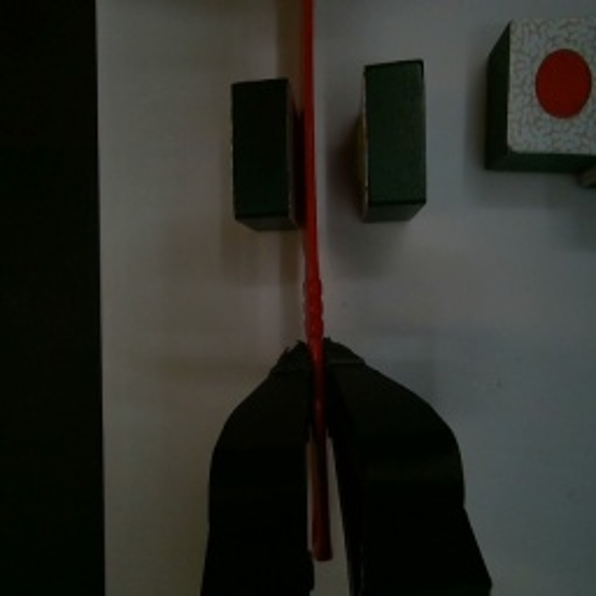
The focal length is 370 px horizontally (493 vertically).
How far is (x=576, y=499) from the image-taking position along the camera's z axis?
15.4cm

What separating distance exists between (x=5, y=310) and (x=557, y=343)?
26.3cm

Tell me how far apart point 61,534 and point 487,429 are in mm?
208

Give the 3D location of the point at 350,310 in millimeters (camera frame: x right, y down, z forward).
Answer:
(22, 4, 163)

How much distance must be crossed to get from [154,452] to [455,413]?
14.1 cm

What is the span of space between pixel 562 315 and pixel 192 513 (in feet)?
0.592

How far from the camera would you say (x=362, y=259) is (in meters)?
0.163

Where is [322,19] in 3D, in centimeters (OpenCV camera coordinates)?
(1.0, -9.4, 16.2)

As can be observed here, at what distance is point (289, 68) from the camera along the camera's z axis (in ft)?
0.540

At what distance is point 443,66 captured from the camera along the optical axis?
15.8 cm

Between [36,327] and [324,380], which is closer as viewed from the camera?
[324,380]

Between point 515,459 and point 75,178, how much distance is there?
22.7 cm

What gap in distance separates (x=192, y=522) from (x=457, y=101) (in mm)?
190

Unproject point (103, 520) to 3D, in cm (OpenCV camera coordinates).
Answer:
(-9.8, 8.2, 17.9)

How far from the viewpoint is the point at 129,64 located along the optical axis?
0.575ft

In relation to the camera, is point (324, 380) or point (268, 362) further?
point (268, 362)

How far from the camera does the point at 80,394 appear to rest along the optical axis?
179 millimetres

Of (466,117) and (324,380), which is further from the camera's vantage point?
(466,117)

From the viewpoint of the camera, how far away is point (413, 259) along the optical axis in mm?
161

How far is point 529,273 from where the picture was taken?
0.155m

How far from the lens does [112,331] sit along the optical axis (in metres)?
0.178
